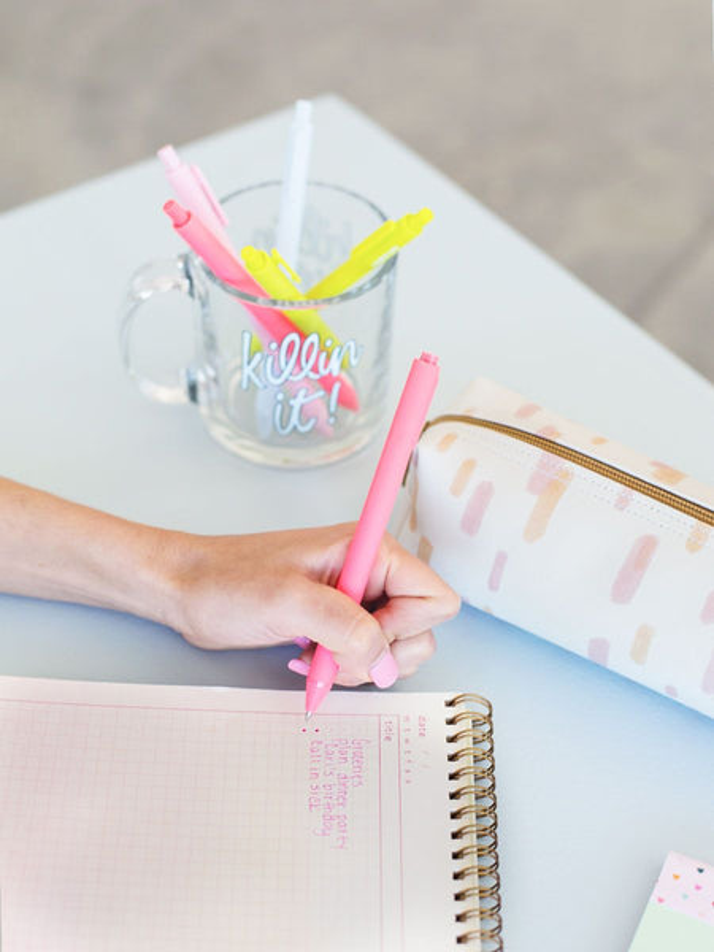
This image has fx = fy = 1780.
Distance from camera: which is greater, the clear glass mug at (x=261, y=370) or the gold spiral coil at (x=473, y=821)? The clear glass mug
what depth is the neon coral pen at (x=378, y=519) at 69.1cm
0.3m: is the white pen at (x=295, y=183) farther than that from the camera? Yes
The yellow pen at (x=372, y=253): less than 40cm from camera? No
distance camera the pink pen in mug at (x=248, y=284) 75.6cm
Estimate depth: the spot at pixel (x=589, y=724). 71.1cm
